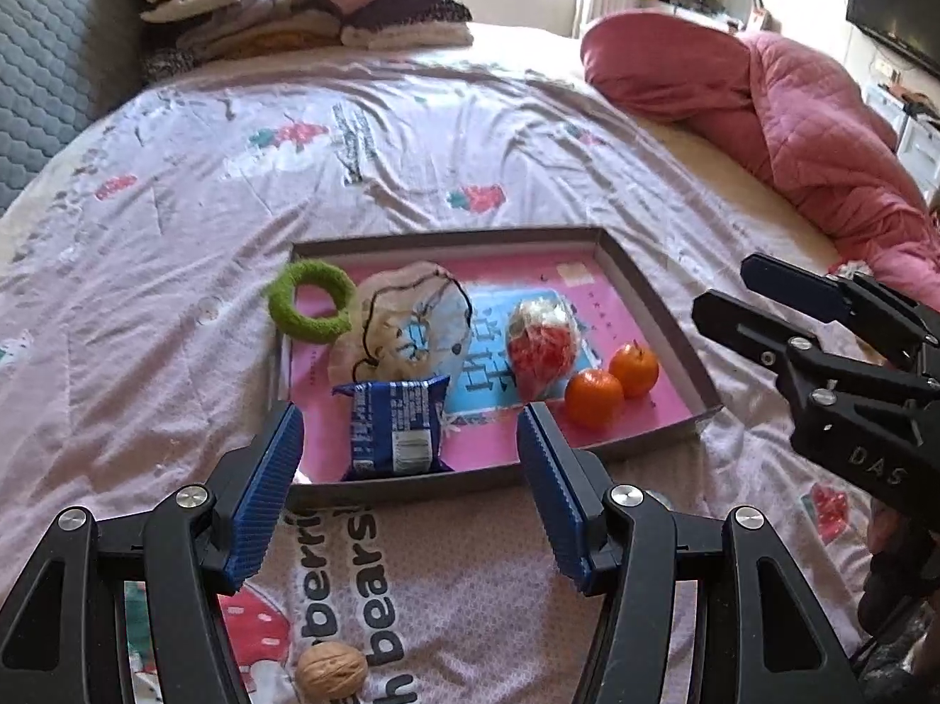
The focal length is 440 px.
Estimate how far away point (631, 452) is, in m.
0.250
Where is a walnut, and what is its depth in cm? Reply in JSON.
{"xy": [331, 668], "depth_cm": 14.8}
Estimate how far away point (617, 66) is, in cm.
75.8
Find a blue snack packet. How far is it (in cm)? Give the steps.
Position in the image: (397, 428)
Edge pixels: (391, 381), (399, 476)
Size in pixels = √((399 − 391)² + (476 − 381)²) = 95 px
True size ≈ 5.5 cm
Distance = focal length × true size / size in pixels = 440 × 5.5 / 95 = 25.5 cm
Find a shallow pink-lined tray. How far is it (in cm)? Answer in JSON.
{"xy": [648, 300], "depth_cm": 34.3}
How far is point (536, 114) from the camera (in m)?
0.672
